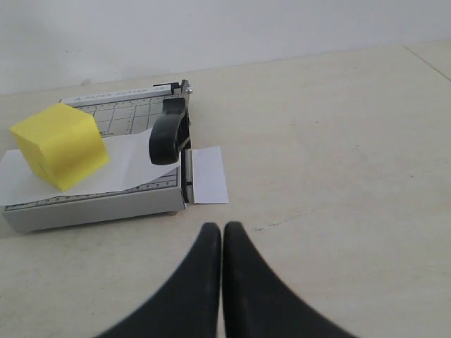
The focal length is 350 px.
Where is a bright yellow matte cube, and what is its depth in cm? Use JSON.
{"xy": [60, 142], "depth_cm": 33.9}
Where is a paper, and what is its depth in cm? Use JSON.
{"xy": [130, 168], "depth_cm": 37.7}
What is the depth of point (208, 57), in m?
0.640
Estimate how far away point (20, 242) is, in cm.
36.2
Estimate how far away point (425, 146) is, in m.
0.410
